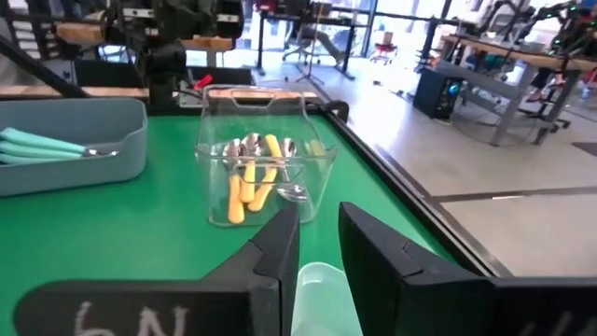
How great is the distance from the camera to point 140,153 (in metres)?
0.422

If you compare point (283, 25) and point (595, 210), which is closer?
point (595, 210)

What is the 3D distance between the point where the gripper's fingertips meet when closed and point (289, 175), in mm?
254

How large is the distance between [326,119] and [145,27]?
0.422 m

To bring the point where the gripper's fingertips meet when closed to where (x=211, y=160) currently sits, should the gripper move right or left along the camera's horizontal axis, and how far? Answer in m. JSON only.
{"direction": "left", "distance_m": 0.105}

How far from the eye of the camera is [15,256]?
30.9 centimetres

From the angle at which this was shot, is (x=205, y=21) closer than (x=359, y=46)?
Yes

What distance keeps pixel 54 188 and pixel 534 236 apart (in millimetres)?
2359

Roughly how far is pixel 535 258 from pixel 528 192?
82.6 cm

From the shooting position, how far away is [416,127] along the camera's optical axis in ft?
10.588

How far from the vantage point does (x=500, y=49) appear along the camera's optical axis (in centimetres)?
292.9

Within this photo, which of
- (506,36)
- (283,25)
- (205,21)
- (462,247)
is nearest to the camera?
(462,247)

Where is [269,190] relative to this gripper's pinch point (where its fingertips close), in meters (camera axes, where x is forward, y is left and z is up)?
(0.259, 0.043, -0.011)

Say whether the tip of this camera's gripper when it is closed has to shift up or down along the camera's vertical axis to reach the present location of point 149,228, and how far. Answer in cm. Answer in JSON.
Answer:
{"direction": "down", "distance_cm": 5.6}

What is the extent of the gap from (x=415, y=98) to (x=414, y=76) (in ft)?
2.992

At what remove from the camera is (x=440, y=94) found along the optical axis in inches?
132.93

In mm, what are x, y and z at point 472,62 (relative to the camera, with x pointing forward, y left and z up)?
(3519, -2057, 1211)

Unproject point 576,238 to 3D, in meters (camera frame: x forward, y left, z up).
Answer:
(1.904, -1.770, -0.458)

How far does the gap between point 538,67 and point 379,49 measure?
7.425 ft

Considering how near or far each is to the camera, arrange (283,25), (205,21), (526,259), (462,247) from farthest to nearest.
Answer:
1. (283,25)
2. (526,259)
3. (205,21)
4. (462,247)

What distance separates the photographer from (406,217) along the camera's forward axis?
1.444ft

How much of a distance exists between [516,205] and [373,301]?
258.6cm

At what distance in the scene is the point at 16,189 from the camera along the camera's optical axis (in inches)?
14.59

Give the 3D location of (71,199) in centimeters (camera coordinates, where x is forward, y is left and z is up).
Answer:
(39.0, 29.1, -4.3)

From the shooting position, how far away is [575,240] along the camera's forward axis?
188.4cm

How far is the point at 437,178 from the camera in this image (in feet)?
7.695
